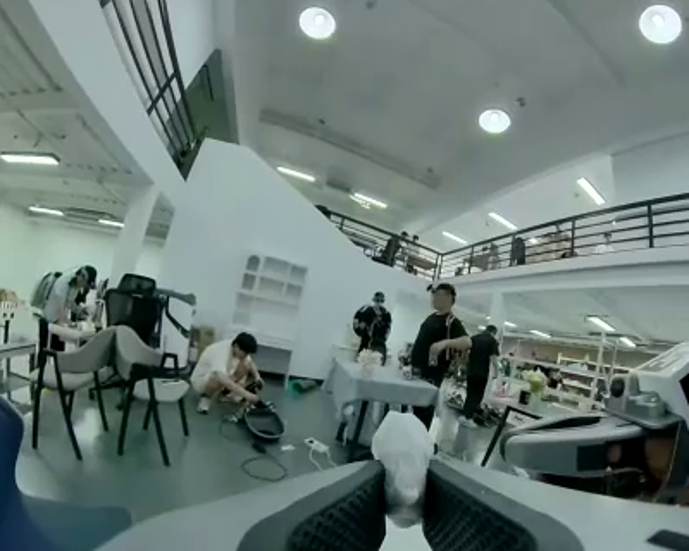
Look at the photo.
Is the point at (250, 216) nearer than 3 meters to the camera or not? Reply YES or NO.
NO
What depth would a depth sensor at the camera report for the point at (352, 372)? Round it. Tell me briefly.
Somewhere near 2.1 meters.
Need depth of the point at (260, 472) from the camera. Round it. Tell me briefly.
Looks like 1.7 meters.
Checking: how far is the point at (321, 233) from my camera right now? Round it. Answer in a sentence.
The depth is 5.4 meters.
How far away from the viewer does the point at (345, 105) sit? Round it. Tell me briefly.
About 6.9 meters.
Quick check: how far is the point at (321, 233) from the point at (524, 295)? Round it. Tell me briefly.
Estimated: 4.6 meters.
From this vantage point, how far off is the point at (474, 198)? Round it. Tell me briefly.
Somewhere near 8.5 meters.
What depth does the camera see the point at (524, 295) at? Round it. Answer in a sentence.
The camera is 4.9 meters from the point at (524, 295).
